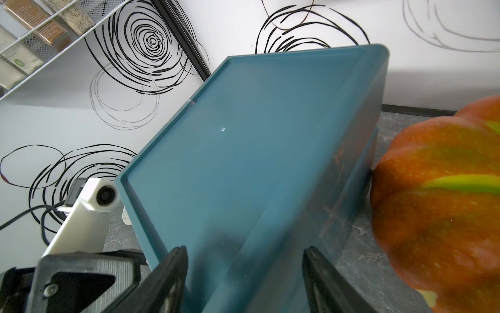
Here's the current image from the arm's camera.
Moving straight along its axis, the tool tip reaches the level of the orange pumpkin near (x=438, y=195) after 0.06 meters.
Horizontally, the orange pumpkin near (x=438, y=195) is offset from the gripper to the right.
